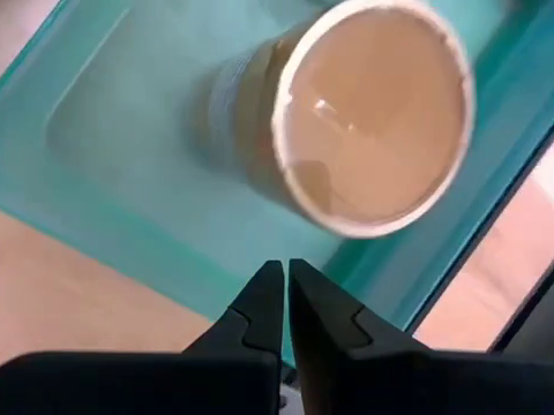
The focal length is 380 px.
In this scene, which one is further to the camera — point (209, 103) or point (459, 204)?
point (459, 204)

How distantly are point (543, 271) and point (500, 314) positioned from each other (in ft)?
0.176

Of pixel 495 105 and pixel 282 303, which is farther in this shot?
pixel 495 105

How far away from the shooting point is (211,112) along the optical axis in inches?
7.35

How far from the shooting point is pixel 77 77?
159 millimetres

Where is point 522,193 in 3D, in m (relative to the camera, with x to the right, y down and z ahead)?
(0.187, -0.011, 0.299)

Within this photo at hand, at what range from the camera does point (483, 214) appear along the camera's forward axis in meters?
0.201

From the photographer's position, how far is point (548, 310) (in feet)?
6.545

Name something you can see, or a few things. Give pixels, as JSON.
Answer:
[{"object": "tan jar", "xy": [373, 115]}]

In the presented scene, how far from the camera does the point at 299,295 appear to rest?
84mm

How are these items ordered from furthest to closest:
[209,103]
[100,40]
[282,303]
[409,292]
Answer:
[409,292] > [209,103] > [100,40] > [282,303]

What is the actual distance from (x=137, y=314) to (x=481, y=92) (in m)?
0.238

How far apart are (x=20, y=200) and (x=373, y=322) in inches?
6.43

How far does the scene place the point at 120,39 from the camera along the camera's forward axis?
0.532ft

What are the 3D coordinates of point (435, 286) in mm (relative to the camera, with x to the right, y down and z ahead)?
(85, 42, 207)

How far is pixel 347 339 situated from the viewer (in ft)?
0.205

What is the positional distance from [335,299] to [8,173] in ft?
0.509

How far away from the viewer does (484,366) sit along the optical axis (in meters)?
0.036
